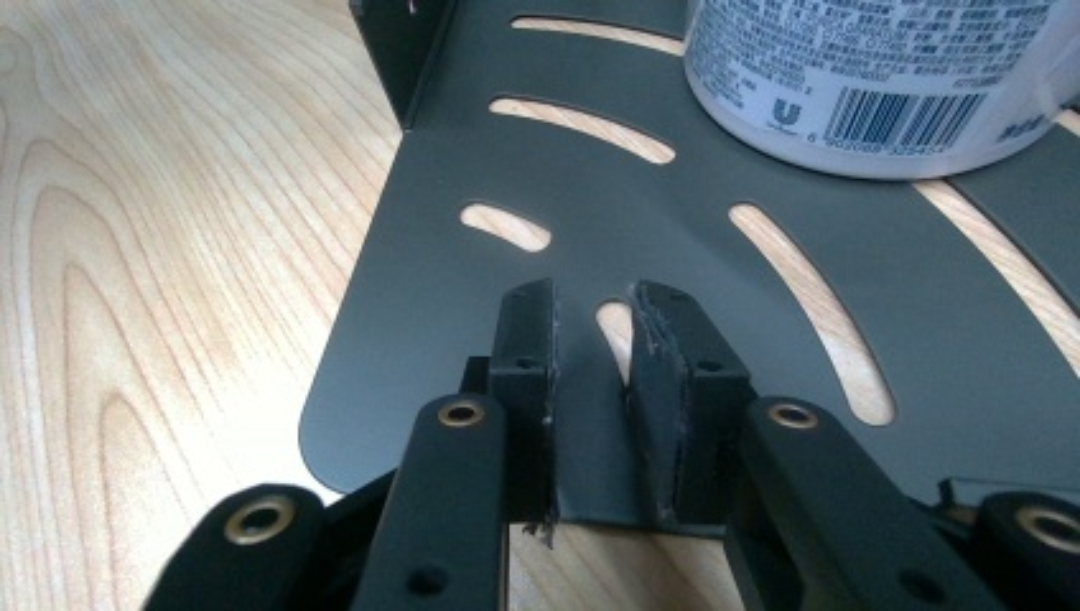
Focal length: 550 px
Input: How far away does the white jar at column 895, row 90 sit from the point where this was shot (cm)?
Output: approximately 10.5 centimetres
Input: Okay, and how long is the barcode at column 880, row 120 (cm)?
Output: approximately 2.6 centimetres
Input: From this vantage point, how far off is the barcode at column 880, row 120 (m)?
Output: approximately 0.111 metres
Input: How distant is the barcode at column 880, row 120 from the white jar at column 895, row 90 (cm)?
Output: approximately 0.7 centimetres
